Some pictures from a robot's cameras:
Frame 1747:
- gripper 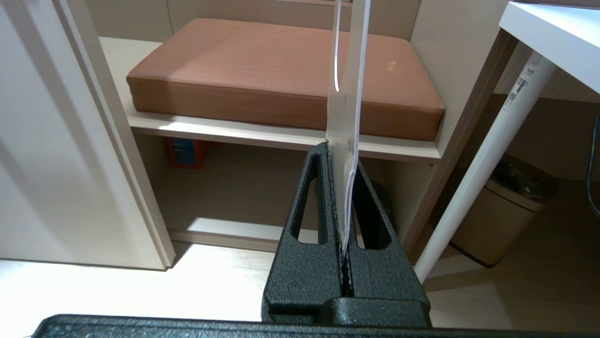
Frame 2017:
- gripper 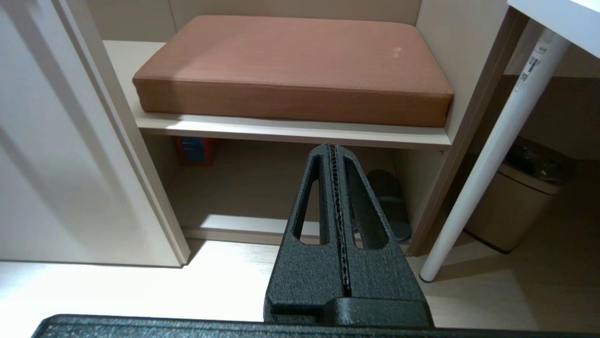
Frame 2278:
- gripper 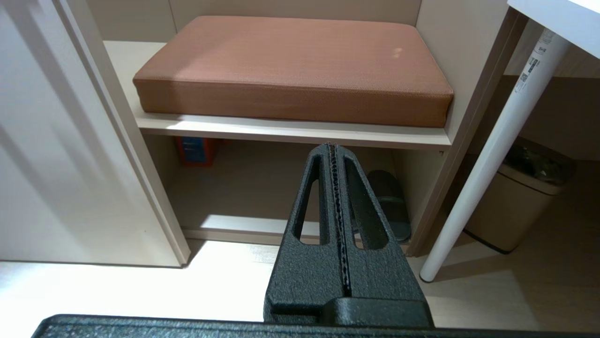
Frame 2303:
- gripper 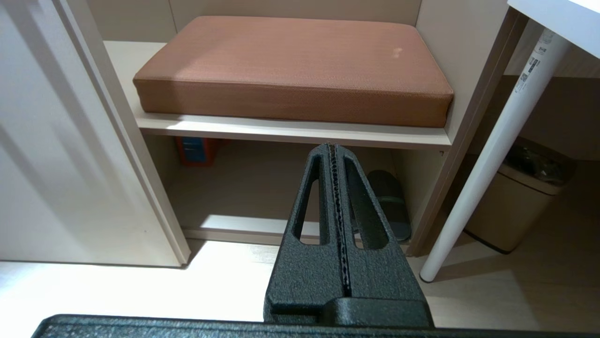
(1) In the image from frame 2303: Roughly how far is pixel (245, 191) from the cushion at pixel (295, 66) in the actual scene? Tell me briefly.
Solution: Best guess: 478 millimetres.
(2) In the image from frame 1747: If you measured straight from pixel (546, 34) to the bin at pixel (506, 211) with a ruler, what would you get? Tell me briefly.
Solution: approx 571 millimetres
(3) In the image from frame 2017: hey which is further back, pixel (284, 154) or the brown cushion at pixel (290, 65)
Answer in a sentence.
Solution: My answer is pixel (284, 154).
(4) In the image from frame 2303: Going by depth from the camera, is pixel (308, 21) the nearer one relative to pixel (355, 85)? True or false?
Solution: False
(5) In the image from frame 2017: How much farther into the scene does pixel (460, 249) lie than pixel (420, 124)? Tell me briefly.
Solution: About 258 millimetres further away.
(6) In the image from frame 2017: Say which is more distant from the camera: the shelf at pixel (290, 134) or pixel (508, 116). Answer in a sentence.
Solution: My answer is the shelf at pixel (290, 134).
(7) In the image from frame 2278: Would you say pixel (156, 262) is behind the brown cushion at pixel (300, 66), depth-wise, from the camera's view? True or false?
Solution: True
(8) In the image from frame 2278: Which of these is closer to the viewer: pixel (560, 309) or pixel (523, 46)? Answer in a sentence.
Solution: Pixel (523, 46) sits closer.
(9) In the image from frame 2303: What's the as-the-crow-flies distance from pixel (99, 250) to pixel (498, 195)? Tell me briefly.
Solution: Roughly 1099 millimetres in a straight line.
